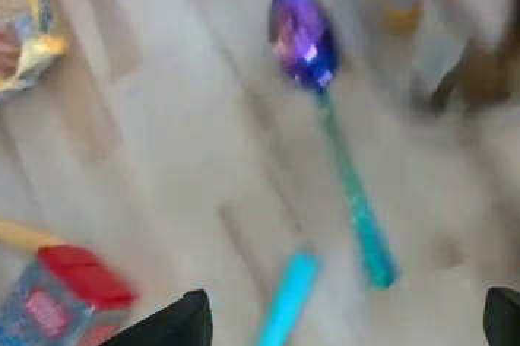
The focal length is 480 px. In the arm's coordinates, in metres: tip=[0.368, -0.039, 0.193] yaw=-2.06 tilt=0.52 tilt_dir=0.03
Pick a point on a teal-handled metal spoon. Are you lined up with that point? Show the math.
Teal-handled metal spoon: pixel (300, 27)
Going straight down, the gripper lands at: (421, 291)
Error right in the image ≈ -0.069 m
Error up in the image ≈ 0.166 m
Image right, in the arm's axes = (cos(yaw), sin(yaw)) = (cos(-2.06), sin(-2.06)) = (-0.470, -0.883)
Image up, in the arm's axes = (-sin(yaw), cos(yaw)) = (0.883, -0.470)
Move = error right × image right + error up × image up = -0.069 × (-0.470, -0.883) + 0.166 × (0.883, -0.470) = (0.179, -0.017) m
Target = tip + move = (0.368, -0.039) + (0.179, -0.017) = (0.547, -0.056) m
Distance to move = √(0.179² + (-0.017)²) = 0.180 m
Lined up (within 0.02 m)? 0.180 ≥ 0.02, so no
